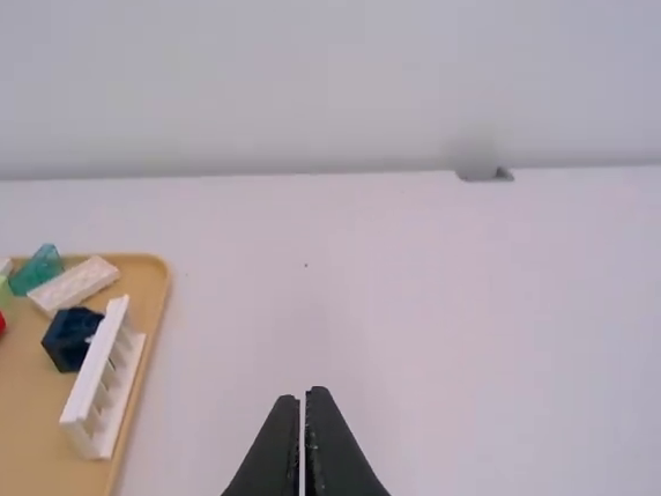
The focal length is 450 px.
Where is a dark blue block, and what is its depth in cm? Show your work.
Location: (73, 338)
Endpoints: (55, 366), (82, 307)
Size in pixels = sqrt((82 - 55)**2 + (366 - 307)**2) = 65 px
Actual size ~ 4.2 cm
Distance from the camera = focal length * actual size / size in pixels = 450 * 4.2 / 65 = 29.1 cm
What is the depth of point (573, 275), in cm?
39.6
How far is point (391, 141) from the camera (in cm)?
56.0
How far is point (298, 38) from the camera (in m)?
0.488
